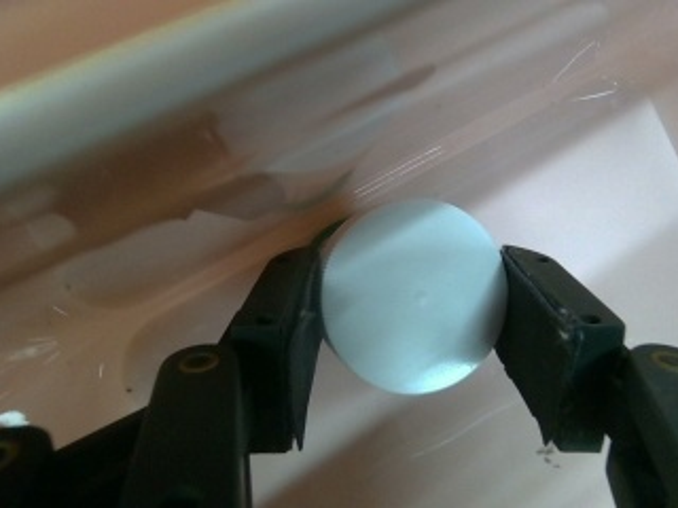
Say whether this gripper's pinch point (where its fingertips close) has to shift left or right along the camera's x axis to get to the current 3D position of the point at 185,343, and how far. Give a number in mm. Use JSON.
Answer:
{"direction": "left", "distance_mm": 61}

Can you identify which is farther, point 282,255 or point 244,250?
point 244,250

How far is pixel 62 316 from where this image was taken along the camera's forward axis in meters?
0.134

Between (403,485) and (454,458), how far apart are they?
19 millimetres

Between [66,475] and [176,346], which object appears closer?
[66,475]

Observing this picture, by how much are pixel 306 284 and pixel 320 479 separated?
0.276 feet

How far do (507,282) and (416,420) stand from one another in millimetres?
73

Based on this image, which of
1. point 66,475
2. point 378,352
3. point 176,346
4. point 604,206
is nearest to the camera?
point 66,475

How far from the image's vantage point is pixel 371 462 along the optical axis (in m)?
0.145

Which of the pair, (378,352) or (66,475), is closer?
(66,475)

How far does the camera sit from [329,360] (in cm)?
14.3

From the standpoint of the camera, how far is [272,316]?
7.6 cm

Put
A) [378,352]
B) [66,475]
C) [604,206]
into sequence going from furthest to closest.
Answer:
1. [604,206]
2. [378,352]
3. [66,475]

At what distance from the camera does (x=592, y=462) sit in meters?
0.158

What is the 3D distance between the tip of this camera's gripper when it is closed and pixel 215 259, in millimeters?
60

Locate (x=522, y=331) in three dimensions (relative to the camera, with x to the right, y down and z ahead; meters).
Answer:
(0.036, 0.015, 0.087)

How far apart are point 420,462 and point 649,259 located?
4.37 inches

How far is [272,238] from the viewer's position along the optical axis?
143 mm

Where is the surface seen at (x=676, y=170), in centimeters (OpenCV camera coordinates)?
(12.6, -3.1, 16.4)

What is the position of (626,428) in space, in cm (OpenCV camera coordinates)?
(4.3, 2.6, 6.7)

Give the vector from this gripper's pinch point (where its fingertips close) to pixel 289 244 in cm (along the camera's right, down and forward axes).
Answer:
(-3.1, -1.0, 3.0)

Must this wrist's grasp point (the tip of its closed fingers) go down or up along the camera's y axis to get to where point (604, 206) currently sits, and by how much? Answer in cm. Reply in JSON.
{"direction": "up", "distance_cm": 2.5}

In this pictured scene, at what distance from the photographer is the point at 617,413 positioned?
0.069 metres

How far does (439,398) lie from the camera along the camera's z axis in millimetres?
149

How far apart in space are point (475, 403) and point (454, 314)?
73mm

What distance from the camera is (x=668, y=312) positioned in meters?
0.164

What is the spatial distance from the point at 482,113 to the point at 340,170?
52mm
